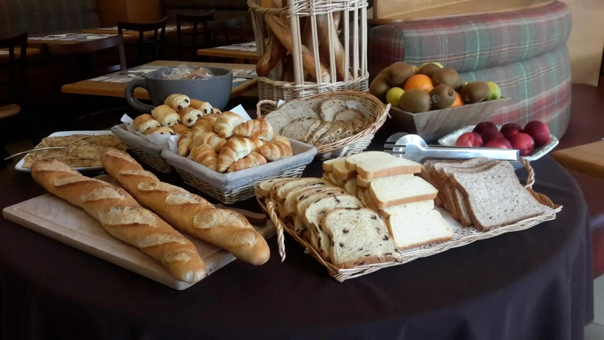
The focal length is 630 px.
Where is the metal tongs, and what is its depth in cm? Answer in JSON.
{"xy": [441, 151], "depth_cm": 122.5}
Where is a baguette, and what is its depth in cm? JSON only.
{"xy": [123, 218], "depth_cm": 99.1}
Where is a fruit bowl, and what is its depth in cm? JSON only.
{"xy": [443, 118], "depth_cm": 138.3}
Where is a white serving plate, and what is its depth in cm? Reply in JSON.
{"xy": [471, 127], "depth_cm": 143.5}
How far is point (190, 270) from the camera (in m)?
0.892
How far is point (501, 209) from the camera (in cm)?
104.2
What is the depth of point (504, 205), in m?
1.049
